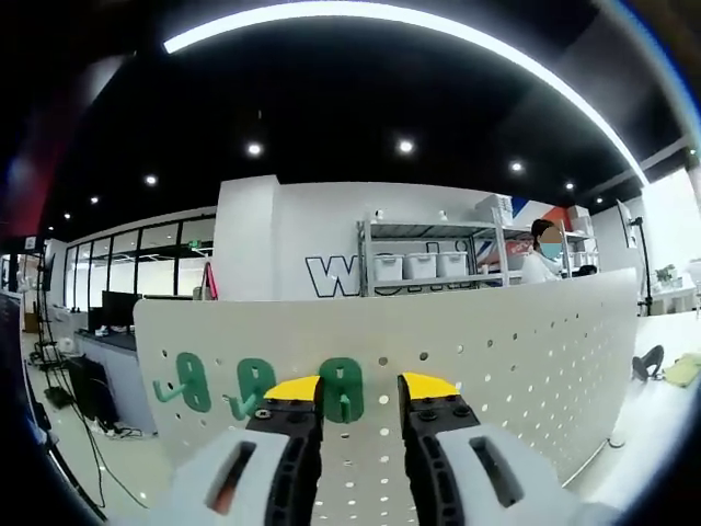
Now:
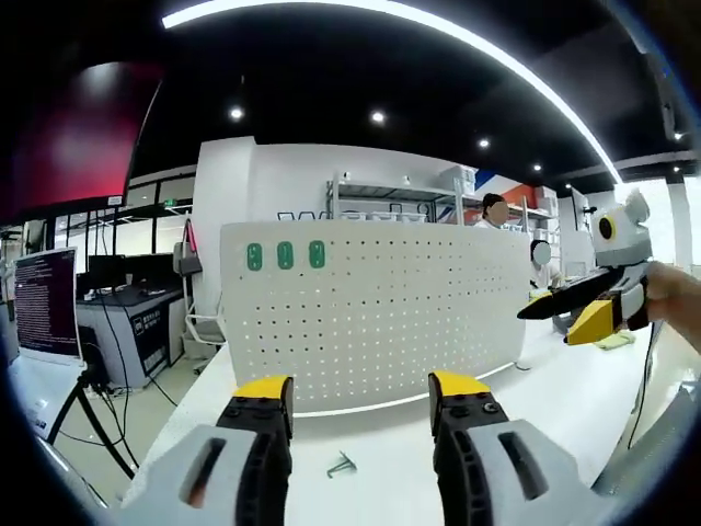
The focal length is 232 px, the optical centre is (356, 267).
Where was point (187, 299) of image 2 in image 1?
hidden
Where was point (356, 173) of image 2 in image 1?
[388, 211]
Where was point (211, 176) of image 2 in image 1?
[232, 218]
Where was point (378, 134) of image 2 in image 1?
[406, 167]
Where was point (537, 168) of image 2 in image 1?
[569, 186]
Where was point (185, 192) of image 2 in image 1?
[207, 233]
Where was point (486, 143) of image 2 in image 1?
[518, 165]
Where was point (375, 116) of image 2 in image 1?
[401, 146]
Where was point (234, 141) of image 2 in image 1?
[256, 181]
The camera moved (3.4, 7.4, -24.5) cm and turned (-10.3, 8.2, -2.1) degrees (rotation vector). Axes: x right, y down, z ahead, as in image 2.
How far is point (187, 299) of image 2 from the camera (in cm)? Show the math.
Same point in image 1: hidden, so can't triangulate
Depth ≈ 207.2 cm
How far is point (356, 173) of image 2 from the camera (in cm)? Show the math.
Same point in image 1: (388, 211)
Lens distortion: small
With the camera's turn undone = (388, 211) rotated by (10.3, -8.2, 2.1) degrees = (358, 166)
Parallax in y = 166 - 173 = -7 px, too small to triangulate
Depth ≈ 285.1 cm
